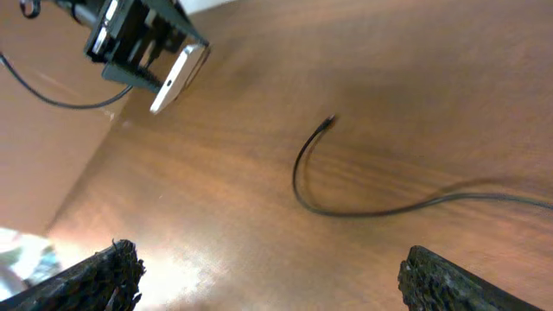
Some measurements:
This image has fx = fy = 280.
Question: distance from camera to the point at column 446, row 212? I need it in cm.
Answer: That's 25.6 centimetres.

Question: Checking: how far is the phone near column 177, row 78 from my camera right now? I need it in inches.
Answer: It's 10.0 inches away.

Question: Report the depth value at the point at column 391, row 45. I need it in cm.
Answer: The camera is 38.3 centimetres from the point at column 391, row 45.

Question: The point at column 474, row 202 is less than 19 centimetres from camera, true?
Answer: no

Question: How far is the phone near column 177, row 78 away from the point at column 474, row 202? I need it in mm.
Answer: About 289 millimetres apart.

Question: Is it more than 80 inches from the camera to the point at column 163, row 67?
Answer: no

